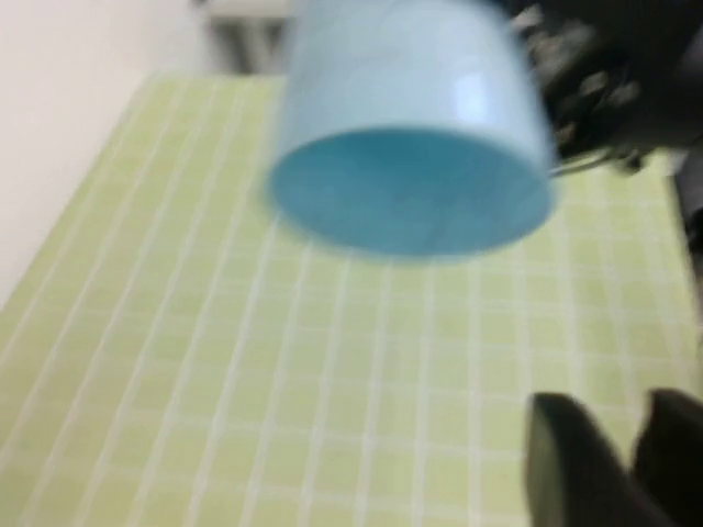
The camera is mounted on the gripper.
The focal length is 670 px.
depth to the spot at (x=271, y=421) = 54 cm.
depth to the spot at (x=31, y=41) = 62 cm.
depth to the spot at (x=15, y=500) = 52 cm.
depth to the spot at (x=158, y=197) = 73 cm.
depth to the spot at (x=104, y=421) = 56 cm.
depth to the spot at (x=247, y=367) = 58 cm.
